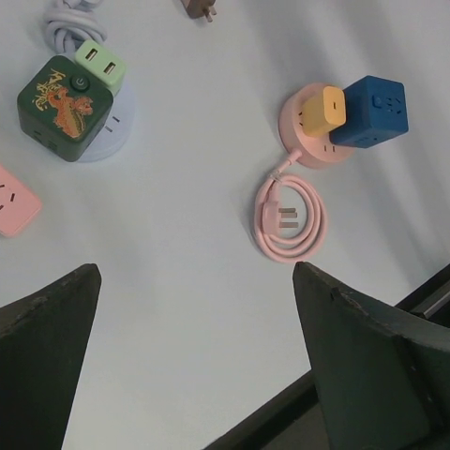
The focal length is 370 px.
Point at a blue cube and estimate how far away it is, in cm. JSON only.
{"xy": [374, 111], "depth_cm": 39.1}
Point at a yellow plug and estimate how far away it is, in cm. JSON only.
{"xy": [322, 110], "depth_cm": 39.5}
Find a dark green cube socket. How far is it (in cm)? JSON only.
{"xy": [63, 105], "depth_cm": 27.9}
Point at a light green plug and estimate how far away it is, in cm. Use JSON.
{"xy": [102, 63], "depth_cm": 31.0}
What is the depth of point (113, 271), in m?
0.365
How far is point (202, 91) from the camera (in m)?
0.423
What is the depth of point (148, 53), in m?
0.405
